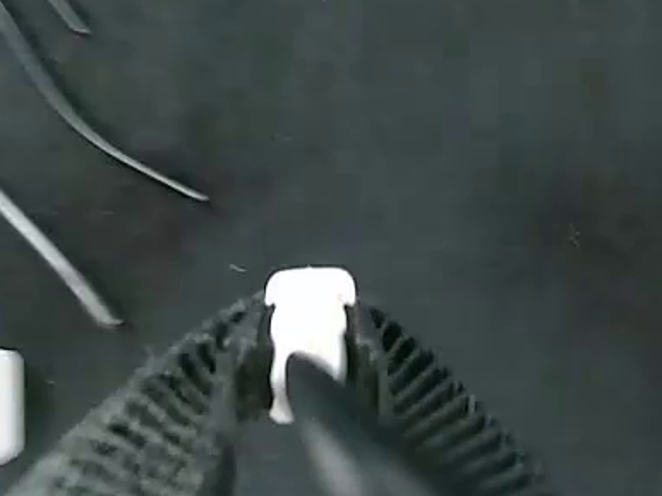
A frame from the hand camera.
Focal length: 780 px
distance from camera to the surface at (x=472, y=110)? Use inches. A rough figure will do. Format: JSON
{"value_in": 9}
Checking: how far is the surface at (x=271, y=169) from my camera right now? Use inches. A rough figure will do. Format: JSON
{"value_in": 9}
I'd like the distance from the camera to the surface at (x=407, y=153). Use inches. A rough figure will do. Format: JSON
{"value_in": 9}
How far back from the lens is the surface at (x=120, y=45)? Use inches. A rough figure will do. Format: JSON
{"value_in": 9}
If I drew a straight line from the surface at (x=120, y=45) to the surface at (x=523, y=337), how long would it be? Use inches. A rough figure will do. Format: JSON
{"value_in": 6}
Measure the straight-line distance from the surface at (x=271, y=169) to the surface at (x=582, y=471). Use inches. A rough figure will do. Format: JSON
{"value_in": 5}
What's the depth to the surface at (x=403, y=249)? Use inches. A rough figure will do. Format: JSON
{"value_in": 9}
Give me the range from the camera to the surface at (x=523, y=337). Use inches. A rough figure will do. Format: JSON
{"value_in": 8}
